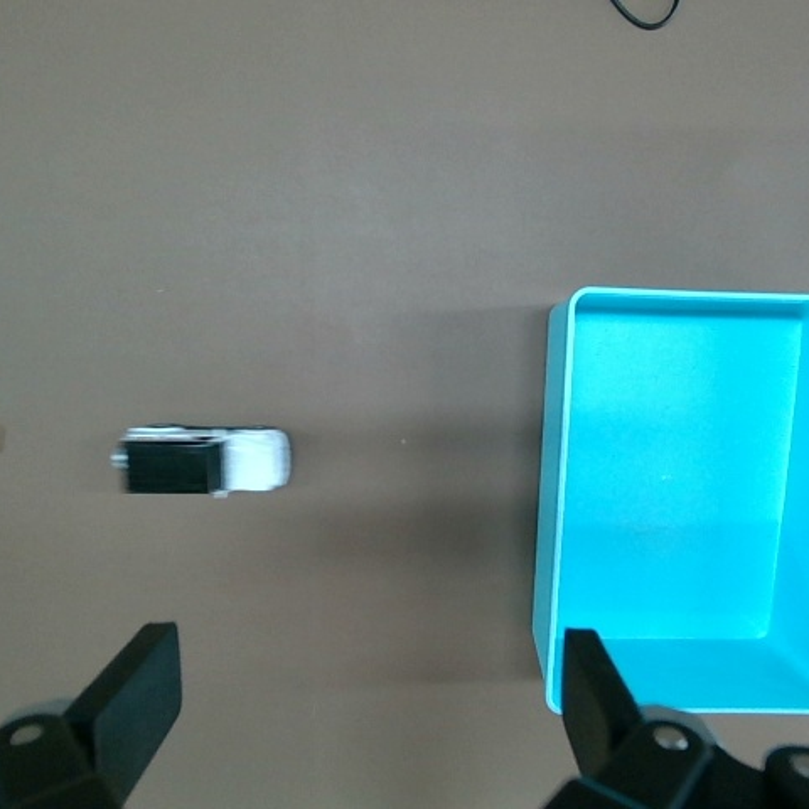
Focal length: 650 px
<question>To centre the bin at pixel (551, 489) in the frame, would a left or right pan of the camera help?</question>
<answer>right</answer>
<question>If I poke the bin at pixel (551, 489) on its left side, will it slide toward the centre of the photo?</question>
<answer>no</answer>
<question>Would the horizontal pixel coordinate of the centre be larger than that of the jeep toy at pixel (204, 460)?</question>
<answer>yes</answer>
